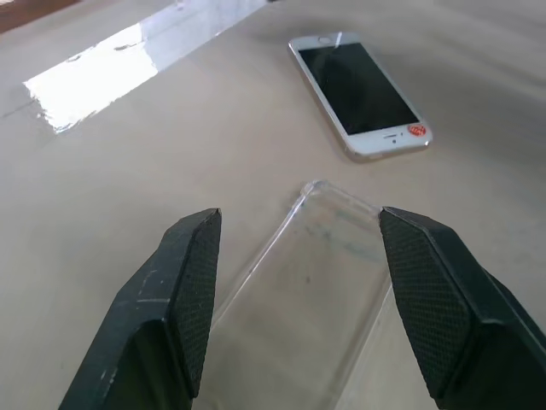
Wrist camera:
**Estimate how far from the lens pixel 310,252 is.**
148 mm

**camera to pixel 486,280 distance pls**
62 mm

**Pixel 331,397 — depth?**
113 mm

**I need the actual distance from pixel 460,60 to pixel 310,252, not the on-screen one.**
197 mm

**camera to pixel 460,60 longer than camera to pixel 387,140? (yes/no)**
yes

